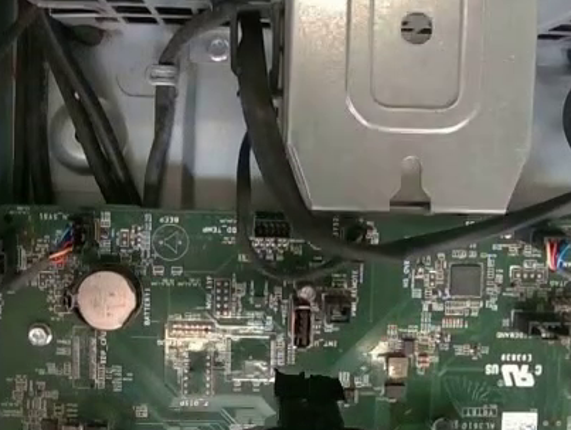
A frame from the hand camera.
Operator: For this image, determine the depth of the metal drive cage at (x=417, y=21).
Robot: I'd estimate 10.8 cm.
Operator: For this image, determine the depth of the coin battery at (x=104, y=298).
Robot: I'd estimate 18.7 cm.
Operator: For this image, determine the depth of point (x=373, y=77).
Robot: I'd estimate 10.8 cm.
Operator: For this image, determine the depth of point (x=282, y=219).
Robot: I'd estimate 19.1 cm.
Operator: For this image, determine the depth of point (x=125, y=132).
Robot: I'd estimate 20.4 cm.
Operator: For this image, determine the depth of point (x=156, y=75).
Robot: I'd estimate 19.5 cm.
